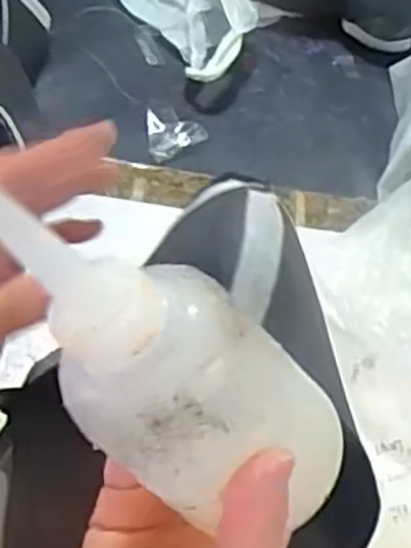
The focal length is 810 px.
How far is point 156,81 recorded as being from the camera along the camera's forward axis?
68.4cm

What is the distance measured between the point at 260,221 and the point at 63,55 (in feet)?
1.38

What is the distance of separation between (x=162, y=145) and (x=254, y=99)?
0.10 metres

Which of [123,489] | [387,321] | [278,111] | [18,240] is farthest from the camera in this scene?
[278,111]

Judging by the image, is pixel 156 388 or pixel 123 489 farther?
pixel 123 489

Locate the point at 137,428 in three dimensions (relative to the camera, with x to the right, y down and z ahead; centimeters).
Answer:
(-1.8, 4.1, 21.9)

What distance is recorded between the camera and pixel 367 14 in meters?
0.72

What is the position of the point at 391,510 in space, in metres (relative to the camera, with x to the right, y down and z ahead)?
(0.104, 0.132, 0.451)

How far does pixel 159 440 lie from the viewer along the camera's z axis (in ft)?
0.72

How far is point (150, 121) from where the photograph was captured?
63.7 cm

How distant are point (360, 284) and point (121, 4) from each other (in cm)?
36.7

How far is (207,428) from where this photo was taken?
22.3 cm

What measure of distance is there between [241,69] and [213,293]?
19.64 inches

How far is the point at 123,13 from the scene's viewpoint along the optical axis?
0.72 m

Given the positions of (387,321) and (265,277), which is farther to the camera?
(387,321)

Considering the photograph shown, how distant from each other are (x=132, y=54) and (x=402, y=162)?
25.8 centimetres

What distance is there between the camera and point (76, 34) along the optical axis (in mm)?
707

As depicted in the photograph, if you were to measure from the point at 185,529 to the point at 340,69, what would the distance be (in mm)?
523

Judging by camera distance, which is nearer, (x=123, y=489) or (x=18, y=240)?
(x=18, y=240)

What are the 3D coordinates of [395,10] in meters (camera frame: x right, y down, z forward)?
(0.166, -0.231, 0.712)

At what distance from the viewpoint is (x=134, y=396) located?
0.712 feet

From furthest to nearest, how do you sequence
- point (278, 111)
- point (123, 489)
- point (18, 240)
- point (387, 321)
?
1. point (278, 111)
2. point (387, 321)
3. point (123, 489)
4. point (18, 240)

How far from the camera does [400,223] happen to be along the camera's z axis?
1.774 ft
